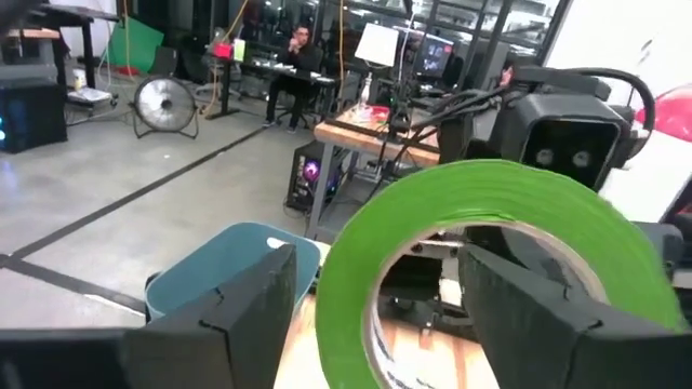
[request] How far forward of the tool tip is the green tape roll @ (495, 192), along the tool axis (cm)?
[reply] ~0.7 cm.
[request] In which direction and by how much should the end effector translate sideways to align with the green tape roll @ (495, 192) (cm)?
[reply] Right: 3.6 cm.
